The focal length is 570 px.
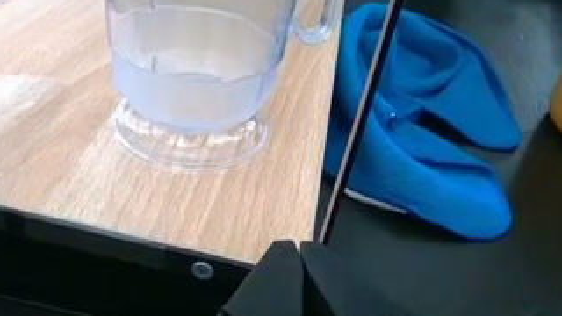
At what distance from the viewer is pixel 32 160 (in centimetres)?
20.6

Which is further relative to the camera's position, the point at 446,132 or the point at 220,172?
the point at 446,132

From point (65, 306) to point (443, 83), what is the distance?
0.275 meters

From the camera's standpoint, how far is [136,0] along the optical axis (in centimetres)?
17.8

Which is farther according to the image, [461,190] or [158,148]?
[461,190]

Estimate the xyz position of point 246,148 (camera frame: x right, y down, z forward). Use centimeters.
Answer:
(-1.4, -0.4, 22.9)

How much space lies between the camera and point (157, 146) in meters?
0.216

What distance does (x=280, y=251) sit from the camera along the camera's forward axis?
0.325 feet

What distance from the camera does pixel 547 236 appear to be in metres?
0.294

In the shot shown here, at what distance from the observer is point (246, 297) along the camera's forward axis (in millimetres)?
79

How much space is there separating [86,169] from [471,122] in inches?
9.63

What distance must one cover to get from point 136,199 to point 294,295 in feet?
0.422

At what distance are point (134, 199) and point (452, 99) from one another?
24.0 cm

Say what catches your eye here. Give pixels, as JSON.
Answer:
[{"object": "small clear cup", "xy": [199, 44]}]

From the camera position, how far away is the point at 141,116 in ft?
0.698

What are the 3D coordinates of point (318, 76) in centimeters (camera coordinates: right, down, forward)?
(1.8, -4.1, 29.2)

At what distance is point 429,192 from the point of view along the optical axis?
0.281 metres

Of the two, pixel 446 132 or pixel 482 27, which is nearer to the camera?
pixel 446 132
